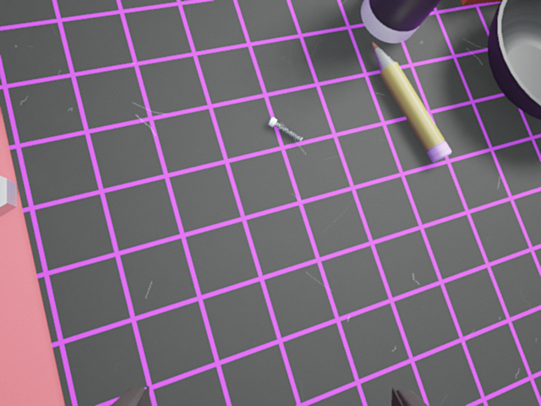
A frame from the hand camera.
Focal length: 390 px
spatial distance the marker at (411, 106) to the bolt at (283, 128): 0.10m
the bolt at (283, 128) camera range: 0.28m
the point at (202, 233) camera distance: 0.26m
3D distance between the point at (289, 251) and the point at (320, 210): 0.04m
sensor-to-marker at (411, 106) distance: 0.29m
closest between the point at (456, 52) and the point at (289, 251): The point at (289, 251)
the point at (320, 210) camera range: 0.28m
